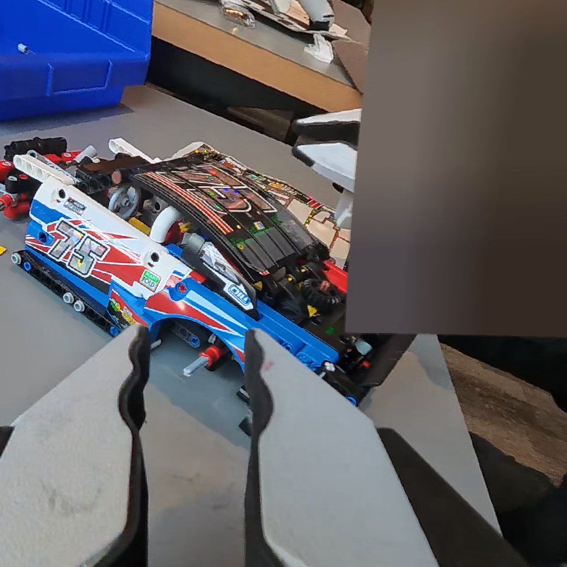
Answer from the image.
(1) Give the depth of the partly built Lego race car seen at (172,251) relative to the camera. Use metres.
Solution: approx. 0.228 metres
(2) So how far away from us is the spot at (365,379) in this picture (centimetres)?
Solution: approx. 23.2 centimetres
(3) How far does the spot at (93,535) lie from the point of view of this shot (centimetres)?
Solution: approx. 6.2 centimetres
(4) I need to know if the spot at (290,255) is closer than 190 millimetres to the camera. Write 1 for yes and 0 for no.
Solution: 0
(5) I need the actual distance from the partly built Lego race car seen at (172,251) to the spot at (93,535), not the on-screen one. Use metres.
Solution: approx. 0.175 metres
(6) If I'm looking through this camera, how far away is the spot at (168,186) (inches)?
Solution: approx. 9.3 inches
